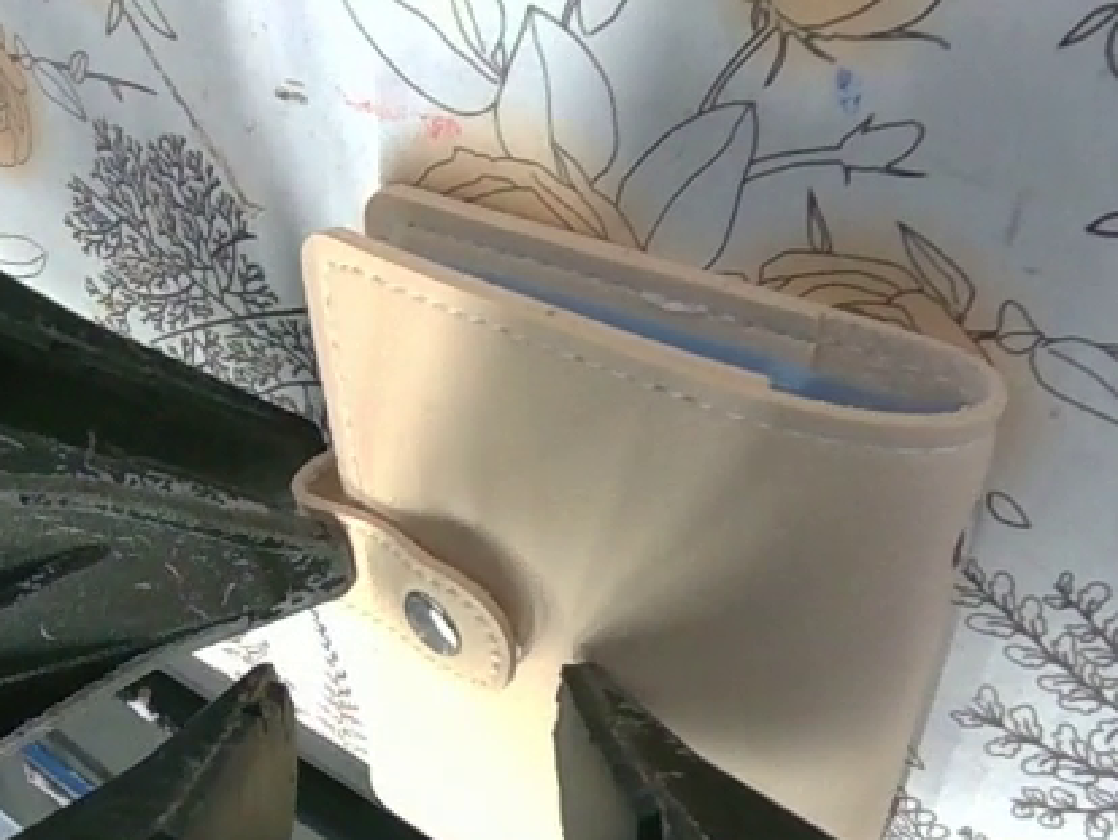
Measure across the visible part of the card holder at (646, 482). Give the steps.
Actual size ≈ 7.9 cm
Edge pixels: (310, 507), (933, 684)
Size in pixels = √((933 − 310)² + (684 − 507)²) = 648 px
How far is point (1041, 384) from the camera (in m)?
0.10
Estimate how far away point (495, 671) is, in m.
0.15
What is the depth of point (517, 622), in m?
0.15
